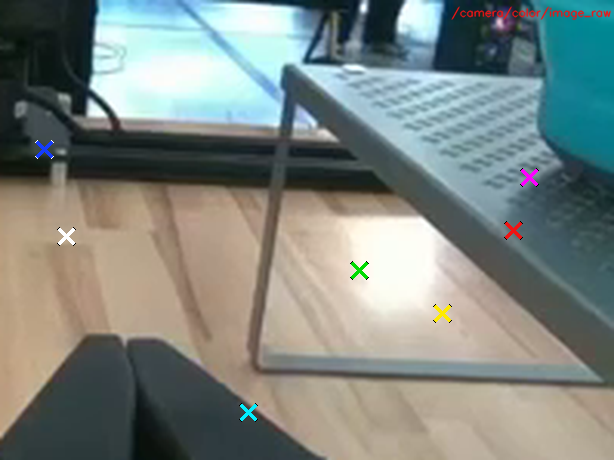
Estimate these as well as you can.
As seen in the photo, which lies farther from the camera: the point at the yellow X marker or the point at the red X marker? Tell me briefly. The point at the yellow X marker lies farther out.
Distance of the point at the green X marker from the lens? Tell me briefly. 26.2 in.
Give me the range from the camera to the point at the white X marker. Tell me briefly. 25.1 in.
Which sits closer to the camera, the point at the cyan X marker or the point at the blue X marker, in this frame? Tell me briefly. The point at the cyan X marker, by the look of it.
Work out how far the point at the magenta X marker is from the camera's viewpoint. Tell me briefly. Somewhere near 13.9 in.
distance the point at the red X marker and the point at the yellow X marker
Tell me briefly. roughly 13.1 in
